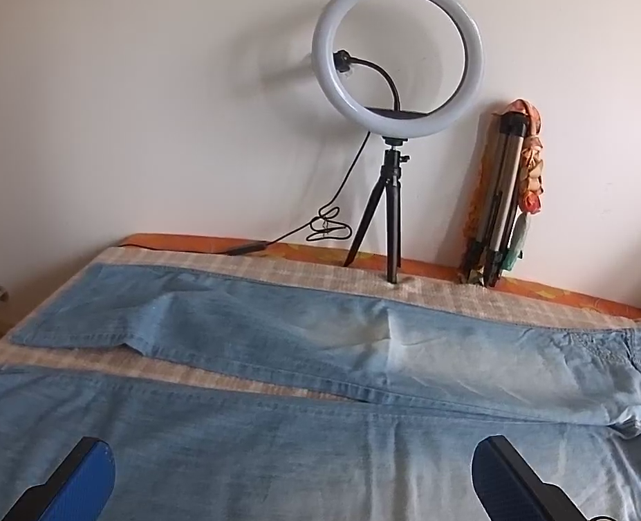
Query: In the actual world, the point at (x=342, y=442) is how far from the point at (x=278, y=490) (cm)? Answer in JSON.
Result: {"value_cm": 7.6}
Query: Range to the point at (x=550, y=409) (cm)? Answer in JSON.
Result: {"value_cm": 40.4}
Query: Does the point at (x=516, y=242) fall at a range of less than 100 cm from the camera? Answer in JSON.
Result: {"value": true}
Query: How much deeper does the point at (x=227, y=131) sit in the image than the point at (x=342, y=442) (cm)? Answer in JSON.
Result: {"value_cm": 39.8}
Query: If I'm looking through this camera, how far away is the point at (x=156, y=25) (cm)? Answer in JSON.
Result: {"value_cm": 65.4}
Query: what is distance of the point at (x=532, y=180) to the camera
(Unit: cm) Answer in JSON.
Result: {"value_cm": 59.0}
Query: Tell me if the point at (x=278, y=490) is beyond 40 cm from the camera. Answer in JSON.
Result: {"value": false}
